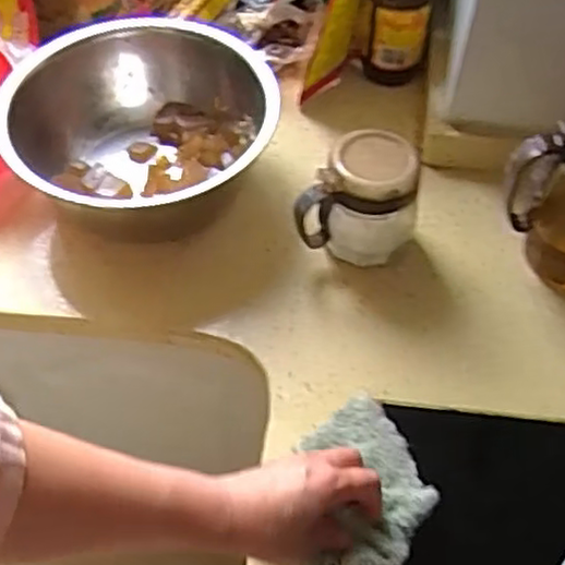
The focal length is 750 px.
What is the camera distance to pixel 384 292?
2.141 ft

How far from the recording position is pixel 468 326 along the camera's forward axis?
2.068 feet

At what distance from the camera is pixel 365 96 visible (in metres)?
0.806

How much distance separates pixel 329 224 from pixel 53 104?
295 mm

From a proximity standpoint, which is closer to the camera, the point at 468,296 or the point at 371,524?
the point at 371,524

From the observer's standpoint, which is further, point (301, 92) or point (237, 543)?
point (301, 92)

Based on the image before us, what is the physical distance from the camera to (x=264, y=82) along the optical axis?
0.674m

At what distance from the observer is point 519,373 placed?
59.3cm

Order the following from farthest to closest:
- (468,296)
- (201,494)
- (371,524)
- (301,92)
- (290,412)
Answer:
(301,92)
(468,296)
(290,412)
(371,524)
(201,494)

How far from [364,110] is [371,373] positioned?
12.52 inches

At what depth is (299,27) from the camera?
2.717 feet

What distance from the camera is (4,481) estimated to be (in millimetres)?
358

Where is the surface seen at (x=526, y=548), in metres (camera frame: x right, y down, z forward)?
(0.281, 0.307, 0.850)

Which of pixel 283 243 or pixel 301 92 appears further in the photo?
pixel 301 92

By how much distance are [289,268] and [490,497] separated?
1.371 ft

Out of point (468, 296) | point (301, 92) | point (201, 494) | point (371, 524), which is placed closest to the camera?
point (201, 494)

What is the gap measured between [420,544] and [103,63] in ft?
2.124

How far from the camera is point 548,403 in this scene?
1.886 ft

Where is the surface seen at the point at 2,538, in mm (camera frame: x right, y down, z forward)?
(-140, 129, 366)

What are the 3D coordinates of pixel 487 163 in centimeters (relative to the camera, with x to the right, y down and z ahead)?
(19.3, -11.1, 72.3)

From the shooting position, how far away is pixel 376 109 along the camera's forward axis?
2.611 feet

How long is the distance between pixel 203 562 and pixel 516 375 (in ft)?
2.642

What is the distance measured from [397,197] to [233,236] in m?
0.162
